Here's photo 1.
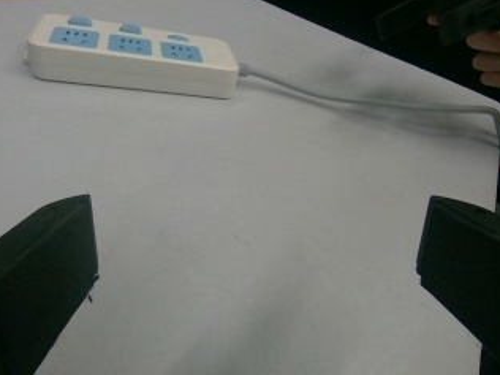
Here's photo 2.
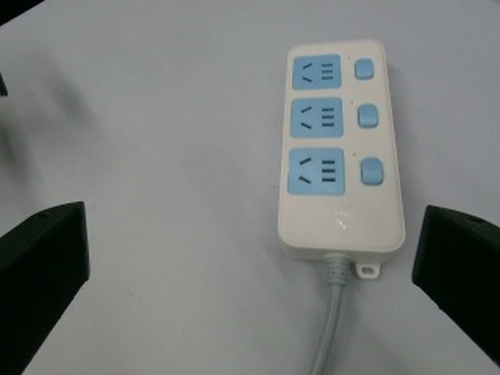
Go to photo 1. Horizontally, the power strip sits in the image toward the left.
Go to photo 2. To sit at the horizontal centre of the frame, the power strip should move left.
